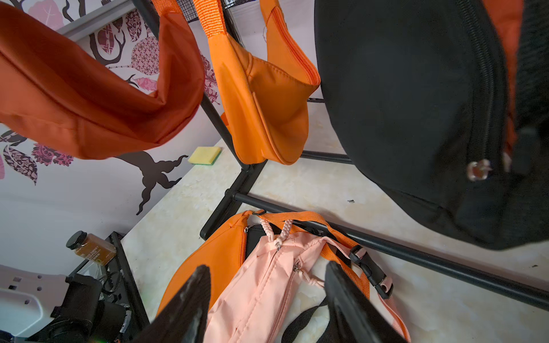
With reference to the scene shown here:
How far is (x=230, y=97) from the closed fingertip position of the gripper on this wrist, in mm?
190

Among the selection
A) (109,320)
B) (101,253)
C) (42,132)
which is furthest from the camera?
(101,253)

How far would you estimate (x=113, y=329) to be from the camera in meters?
0.35

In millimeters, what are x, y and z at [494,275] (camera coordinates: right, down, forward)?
(296, 134, 251)

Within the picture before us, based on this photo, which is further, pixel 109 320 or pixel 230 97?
pixel 109 320

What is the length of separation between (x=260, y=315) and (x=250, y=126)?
0.24 m

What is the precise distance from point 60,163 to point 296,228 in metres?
0.63

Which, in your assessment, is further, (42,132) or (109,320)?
(109,320)

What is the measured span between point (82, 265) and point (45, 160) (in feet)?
1.00

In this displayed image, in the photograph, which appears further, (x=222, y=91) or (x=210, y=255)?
(x=210, y=255)

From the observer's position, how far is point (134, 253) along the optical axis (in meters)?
0.54

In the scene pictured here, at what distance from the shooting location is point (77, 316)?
0.985 feet

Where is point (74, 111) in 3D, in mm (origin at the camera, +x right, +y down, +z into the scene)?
(-206, -54, 205)

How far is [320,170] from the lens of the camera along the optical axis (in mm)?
474

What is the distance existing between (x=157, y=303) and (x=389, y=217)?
0.49 meters

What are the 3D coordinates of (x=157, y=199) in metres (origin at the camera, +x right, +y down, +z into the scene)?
(-0.401, 0.119, 0.705)

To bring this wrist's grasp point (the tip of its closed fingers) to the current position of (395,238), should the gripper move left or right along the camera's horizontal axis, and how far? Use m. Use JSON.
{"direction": "right", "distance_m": 0.214}

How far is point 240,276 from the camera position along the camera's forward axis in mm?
302

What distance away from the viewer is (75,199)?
0.55 meters

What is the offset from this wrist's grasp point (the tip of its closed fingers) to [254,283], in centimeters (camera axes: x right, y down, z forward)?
(-2.0, 11.4, 19.1)

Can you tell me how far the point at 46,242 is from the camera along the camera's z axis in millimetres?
528

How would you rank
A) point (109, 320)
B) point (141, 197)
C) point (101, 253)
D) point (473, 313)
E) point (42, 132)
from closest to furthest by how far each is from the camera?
point (42, 132) < point (473, 313) < point (109, 320) < point (101, 253) < point (141, 197)

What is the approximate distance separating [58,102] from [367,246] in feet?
1.46

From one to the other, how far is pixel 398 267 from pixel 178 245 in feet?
1.55

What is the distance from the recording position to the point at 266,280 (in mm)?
283

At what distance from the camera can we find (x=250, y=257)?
32.8cm

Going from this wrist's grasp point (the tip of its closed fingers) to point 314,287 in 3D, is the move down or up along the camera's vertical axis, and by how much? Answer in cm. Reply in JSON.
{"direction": "down", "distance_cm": 14.0}
